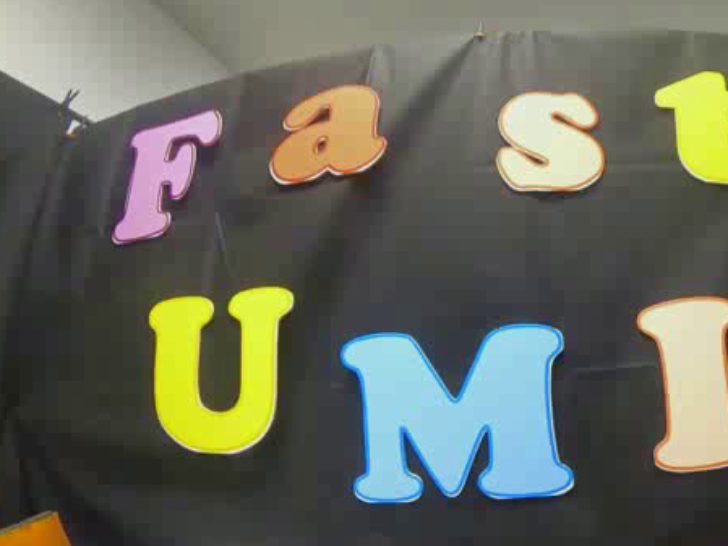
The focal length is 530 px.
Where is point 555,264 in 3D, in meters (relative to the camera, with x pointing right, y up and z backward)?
(0.304, 0.018, -0.791)

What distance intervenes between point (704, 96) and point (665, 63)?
0.404 ft

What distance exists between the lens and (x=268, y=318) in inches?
35.76

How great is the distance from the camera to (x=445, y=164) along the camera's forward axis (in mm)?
907

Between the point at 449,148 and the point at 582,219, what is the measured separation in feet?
0.93

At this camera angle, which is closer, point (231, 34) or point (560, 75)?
point (560, 75)

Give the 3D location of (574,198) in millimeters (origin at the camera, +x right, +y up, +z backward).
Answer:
(345, 151, -818)

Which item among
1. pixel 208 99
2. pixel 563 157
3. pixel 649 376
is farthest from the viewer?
pixel 208 99

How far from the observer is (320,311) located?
88.9cm

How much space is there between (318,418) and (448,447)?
22.5 cm

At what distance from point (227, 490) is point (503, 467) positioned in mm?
495

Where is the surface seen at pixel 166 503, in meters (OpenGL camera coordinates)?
(-0.417, -0.450, -0.852)

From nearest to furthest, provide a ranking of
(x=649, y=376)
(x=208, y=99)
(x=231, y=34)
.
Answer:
(x=649, y=376) < (x=208, y=99) < (x=231, y=34)

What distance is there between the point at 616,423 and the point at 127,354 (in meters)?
0.91

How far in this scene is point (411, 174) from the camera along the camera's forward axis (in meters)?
0.92

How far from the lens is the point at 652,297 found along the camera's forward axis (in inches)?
28.41

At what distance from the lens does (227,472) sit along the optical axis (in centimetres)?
84.7

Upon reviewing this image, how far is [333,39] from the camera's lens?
2.31 meters

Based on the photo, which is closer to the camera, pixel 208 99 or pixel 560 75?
pixel 560 75

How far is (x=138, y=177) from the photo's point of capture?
1081mm

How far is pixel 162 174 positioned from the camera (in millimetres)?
1068

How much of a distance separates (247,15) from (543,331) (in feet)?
7.34

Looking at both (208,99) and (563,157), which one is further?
(208,99)
